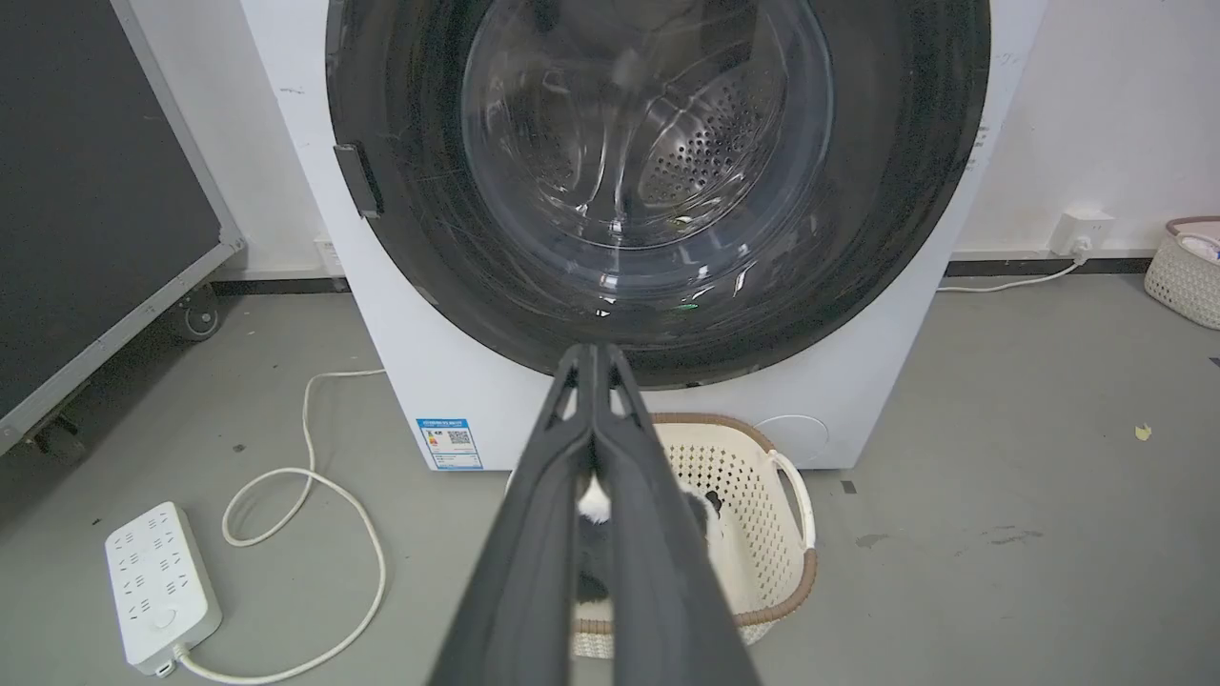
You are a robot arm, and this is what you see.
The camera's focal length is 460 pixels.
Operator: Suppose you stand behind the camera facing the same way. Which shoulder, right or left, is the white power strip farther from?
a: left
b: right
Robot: b
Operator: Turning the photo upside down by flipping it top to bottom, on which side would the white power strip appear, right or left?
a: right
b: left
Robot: b
